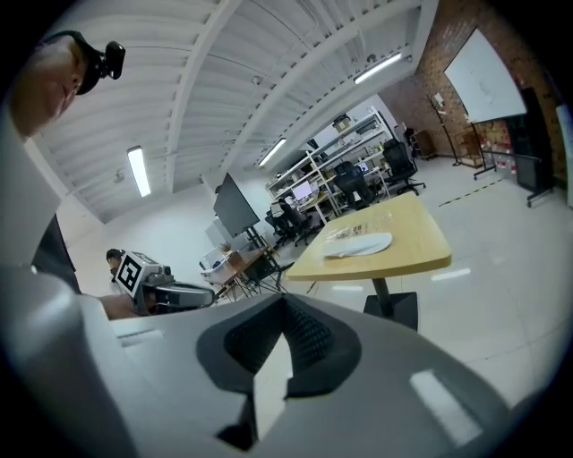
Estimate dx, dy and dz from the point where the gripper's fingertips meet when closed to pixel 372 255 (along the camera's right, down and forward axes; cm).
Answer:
(28.8, 4.2, 28.4)

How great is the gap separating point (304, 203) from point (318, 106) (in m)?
2.552

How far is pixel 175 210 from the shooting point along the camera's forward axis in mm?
2586

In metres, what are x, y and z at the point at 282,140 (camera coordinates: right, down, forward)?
(-0.076, -2.167, 3.094)

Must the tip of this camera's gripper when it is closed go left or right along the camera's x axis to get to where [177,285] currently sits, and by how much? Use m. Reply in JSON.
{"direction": "left", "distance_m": 0.215}

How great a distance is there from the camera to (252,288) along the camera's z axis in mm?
2287

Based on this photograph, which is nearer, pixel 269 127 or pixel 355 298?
pixel 355 298

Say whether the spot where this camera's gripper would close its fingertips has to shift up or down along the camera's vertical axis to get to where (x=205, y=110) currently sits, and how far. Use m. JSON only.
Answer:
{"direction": "up", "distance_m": 1.870}

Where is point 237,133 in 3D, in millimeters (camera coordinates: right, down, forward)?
(-1058, -2054, 2563)

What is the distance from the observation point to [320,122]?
317.0 centimetres

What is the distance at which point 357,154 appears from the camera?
392.1 centimetres

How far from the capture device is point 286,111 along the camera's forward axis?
2.640m

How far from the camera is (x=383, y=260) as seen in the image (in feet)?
1.105

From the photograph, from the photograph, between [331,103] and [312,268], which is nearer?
[312,268]

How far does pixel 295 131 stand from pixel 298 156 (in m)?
1.461

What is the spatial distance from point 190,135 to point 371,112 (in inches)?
146.74

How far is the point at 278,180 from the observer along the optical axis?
423.8 cm

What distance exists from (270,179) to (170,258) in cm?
400.5

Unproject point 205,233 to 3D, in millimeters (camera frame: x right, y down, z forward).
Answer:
(-1878, 181, 2904)

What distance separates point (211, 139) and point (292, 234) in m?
3.169

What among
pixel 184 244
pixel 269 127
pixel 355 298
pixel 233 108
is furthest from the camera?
pixel 269 127

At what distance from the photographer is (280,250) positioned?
376.5 cm

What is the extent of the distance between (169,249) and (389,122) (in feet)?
31.834

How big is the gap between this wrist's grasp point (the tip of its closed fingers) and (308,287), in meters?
1.692

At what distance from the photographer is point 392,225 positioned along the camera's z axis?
0.459m

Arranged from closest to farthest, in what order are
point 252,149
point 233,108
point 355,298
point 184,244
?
point 355,298, point 233,108, point 184,244, point 252,149

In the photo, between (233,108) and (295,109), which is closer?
(233,108)
